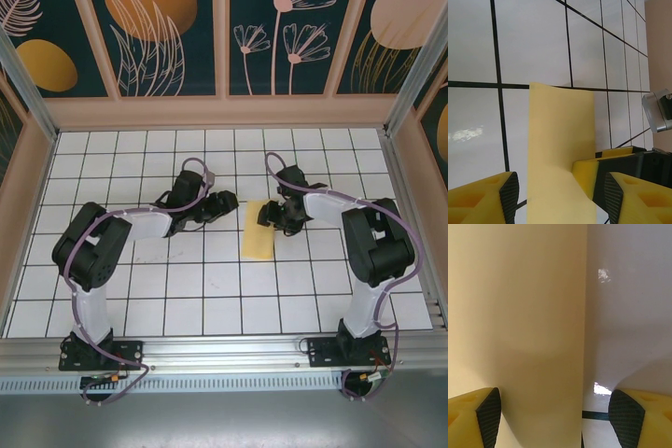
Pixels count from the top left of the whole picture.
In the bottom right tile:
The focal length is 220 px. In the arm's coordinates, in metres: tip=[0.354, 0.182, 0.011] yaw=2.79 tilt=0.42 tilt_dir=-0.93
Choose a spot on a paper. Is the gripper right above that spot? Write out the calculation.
Paper: pixel (504, 291)
Going straight down, the gripper lands at: (560, 395)
Offset right in the picture ≈ -0.023 m
Offset up in the picture ≈ 0.044 m
Picture right, in the arm's axes = (cos(yaw), sin(yaw)) = (cos(2.79), sin(2.79)) = (-0.939, 0.344)
Picture up, in the arm's axes = (-sin(yaw), cos(yaw)) = (-0.344, -0.939)
Move = offset right × picture right + offset up × picture up = -0.023 × (-0.939, 0.344) + 0.044 × (-0.344, -0.939) = (0.006, -0.049) m
Target = tip + move = (0.354, 0.182) + (0.006, -0.049) = (0.360, 0.133) m
Distance to move = √(0.006² + (-0.049)²) = 0.049 m
Lined up (within 0.02 m)? 0.049 ≥ 0.02, so no
